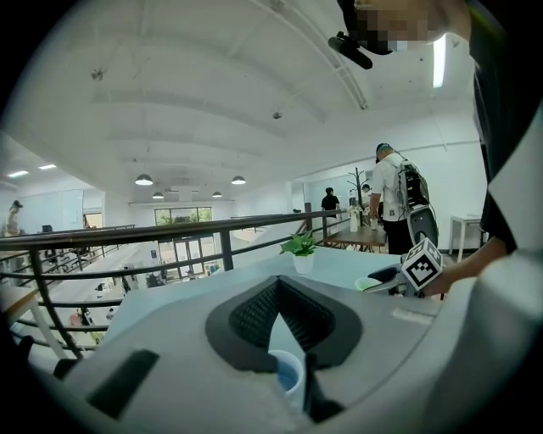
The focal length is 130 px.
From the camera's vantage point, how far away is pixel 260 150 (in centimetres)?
489.1

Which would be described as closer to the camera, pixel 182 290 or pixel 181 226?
pixel 182 290

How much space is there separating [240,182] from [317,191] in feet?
10.877

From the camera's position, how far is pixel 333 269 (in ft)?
1.878

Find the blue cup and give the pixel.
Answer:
(288,374)

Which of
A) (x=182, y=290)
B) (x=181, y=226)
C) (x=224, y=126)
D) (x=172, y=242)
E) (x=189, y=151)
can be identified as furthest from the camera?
(x=172, y=242)

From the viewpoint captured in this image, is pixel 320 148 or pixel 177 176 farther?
pixel 177 176

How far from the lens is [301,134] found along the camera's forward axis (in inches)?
148.04

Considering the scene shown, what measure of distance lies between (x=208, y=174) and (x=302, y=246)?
6.450 m

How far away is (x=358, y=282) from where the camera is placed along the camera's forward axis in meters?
0.300

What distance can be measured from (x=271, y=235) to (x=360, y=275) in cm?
274.1

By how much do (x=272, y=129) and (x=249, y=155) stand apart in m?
1.709

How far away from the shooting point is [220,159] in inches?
194.51

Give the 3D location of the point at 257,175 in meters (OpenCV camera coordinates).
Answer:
(-0.824, -1.762, 5.728)

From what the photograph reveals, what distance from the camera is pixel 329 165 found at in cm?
324.1

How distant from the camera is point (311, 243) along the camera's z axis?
0.578 metres

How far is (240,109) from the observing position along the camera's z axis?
8.868 ft

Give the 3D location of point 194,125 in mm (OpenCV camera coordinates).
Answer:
(-2320, -2542, 2889)
